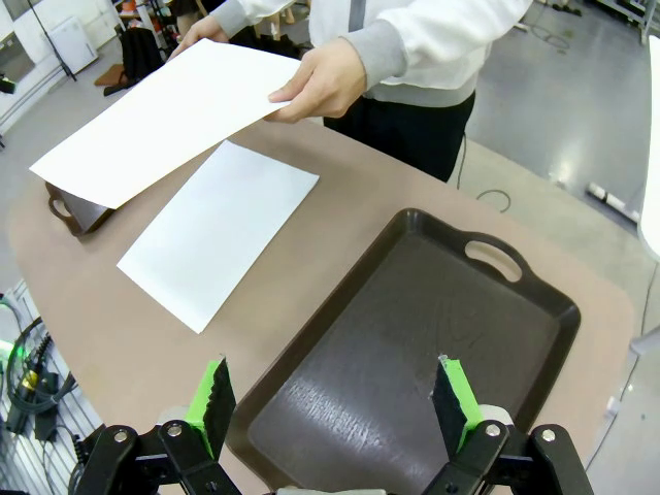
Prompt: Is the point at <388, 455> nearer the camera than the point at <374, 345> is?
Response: yes

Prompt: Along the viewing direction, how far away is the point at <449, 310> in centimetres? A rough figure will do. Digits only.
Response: 44

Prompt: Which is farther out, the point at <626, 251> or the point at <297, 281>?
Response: point at <626, 251>

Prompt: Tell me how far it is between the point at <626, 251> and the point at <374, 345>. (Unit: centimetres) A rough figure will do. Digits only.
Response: 151

